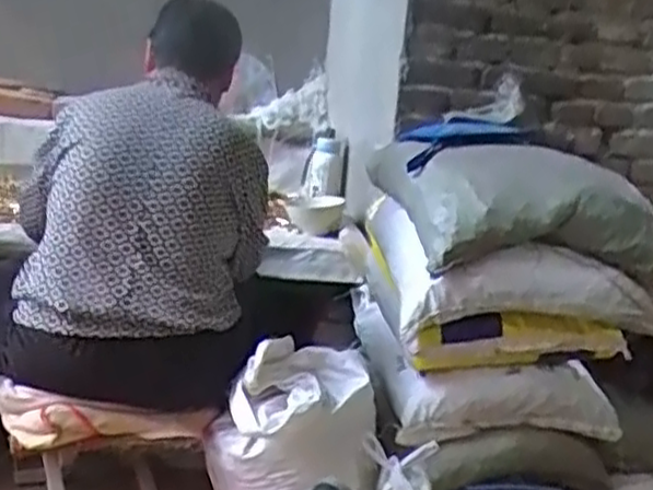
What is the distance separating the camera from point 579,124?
2070mm

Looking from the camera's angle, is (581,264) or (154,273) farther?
(581,264)

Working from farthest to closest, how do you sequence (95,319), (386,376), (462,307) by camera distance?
(386,376) → (462,307) → (95,319)

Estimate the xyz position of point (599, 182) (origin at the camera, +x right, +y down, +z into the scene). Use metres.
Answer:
(0.496, -0.114, 1.487)

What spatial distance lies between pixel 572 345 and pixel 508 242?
261mm

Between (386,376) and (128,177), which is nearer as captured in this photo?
(128,177)

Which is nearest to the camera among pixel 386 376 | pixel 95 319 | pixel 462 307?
pixel 95 319

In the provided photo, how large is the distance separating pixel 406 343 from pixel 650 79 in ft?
3.59

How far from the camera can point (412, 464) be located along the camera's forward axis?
1.48 meters

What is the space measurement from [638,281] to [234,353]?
0.75 metres

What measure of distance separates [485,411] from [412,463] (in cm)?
17.4

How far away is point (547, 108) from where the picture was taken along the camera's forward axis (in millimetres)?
2057

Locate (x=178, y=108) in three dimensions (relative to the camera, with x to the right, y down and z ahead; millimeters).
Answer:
(-287, -265, 1565)

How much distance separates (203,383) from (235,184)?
1.175ft

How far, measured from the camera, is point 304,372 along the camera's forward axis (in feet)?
4.84

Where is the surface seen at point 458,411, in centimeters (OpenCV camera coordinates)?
(24.8, 31.3, 152.8)

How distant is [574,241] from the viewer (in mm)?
1497

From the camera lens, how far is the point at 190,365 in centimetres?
139.0

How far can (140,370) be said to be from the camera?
53.59 inches

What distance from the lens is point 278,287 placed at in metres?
1.89

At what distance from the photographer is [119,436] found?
134.7cm

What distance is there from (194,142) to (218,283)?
26.3cm

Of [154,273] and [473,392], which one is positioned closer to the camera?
[154,273]
